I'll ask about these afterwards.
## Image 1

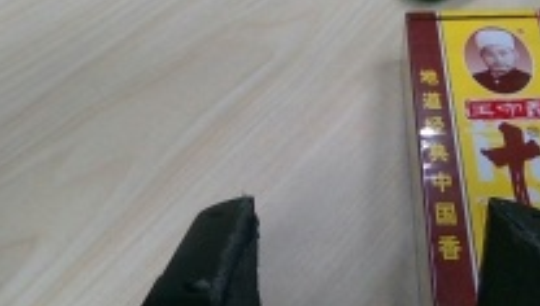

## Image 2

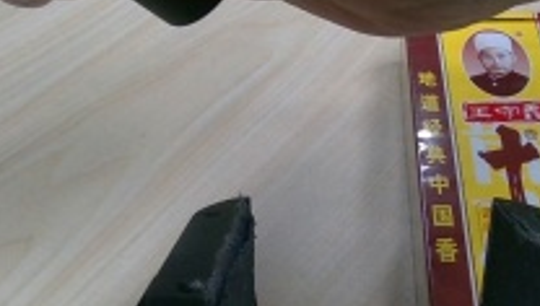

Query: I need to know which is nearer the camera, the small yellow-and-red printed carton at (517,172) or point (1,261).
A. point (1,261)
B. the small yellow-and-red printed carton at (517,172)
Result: B. the small yellow-and-red printed carton at (517,172)
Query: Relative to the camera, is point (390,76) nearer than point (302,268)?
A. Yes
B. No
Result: B. No
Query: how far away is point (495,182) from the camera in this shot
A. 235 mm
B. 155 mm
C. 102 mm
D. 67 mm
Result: B. 155 mm
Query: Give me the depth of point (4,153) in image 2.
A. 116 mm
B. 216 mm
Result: B. 216 mm
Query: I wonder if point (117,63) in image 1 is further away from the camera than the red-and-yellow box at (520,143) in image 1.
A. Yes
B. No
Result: A. Yes
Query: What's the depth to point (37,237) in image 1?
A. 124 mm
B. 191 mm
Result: B. 191 mm
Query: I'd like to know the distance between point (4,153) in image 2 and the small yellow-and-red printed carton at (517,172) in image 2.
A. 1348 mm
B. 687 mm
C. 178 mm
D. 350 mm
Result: C. 178 mm
